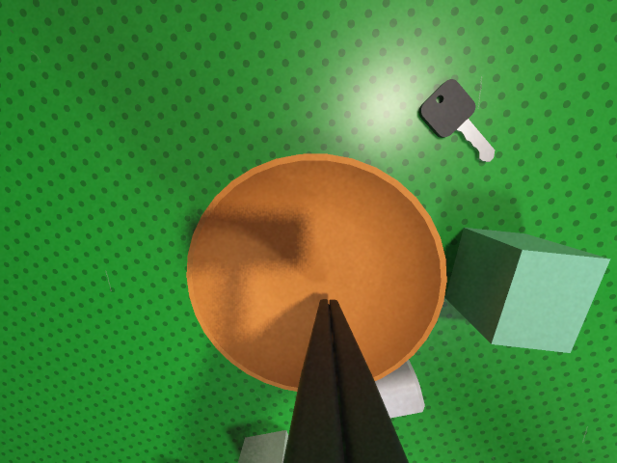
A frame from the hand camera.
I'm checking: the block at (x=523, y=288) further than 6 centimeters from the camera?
Yes.

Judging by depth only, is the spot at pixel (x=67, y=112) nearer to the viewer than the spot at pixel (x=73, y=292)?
Yes.

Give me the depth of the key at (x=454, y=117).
13.1 centimeters.

